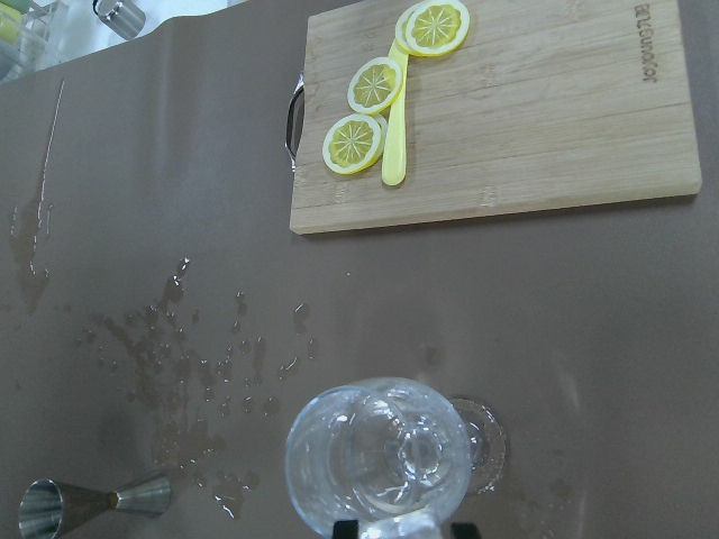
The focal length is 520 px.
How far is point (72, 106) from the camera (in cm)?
71.9
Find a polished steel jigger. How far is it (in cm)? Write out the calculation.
Pixel: (53, 508)
Edge pixels: (19, 510), (168, 502)
Apparent size = √((168 - 19)² + (510 - 502)²) = 149 px
Real size ≈ 12.3 cm
Depth = focal length · real size / apparent size = 520 · 12.3 / 149 = 42.9 cm
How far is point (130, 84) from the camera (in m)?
0.676
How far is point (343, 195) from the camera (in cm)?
46.9
